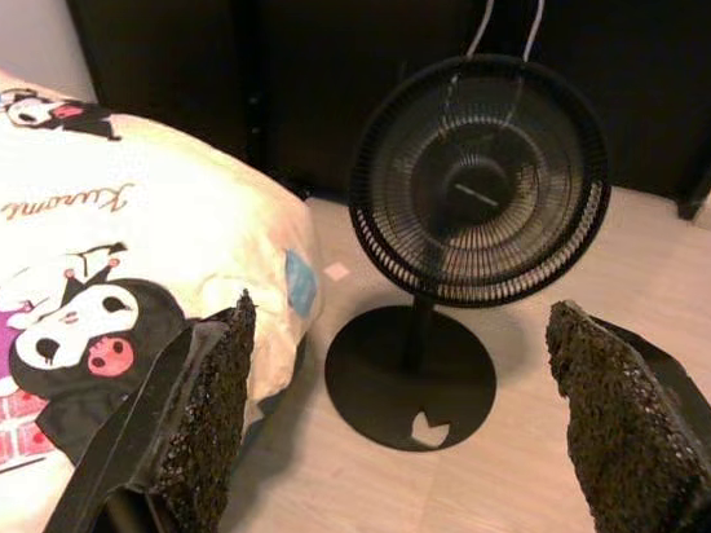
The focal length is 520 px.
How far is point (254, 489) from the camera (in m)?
0.83
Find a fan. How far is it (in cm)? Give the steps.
Pixel: (480, 188)
Opposite edges: (351, 189), (526, 294)
Size in pixels = √((526 − 351)² + (294 − 189)²) = 204 px
True size ≈ 27.4 cm
Distance from the camera = focal length × true size / size in pixels = 520 × 27.4 / 204 = 69.8 cm
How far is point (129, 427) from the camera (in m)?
0.07
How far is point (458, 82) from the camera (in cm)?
62.5
